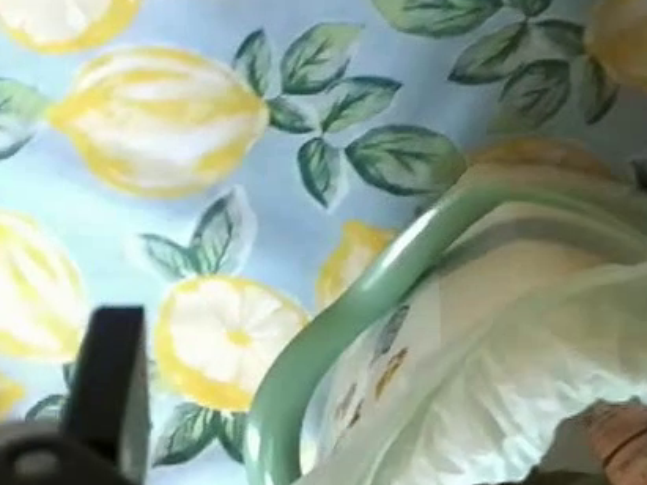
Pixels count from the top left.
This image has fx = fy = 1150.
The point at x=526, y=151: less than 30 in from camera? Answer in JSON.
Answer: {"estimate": true}
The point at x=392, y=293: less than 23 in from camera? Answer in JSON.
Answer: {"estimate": true}
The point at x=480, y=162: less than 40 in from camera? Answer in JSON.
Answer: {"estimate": true}
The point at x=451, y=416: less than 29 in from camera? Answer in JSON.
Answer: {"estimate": true}
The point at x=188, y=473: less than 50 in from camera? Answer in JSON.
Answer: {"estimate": true}
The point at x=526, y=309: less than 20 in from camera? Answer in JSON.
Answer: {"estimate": true}
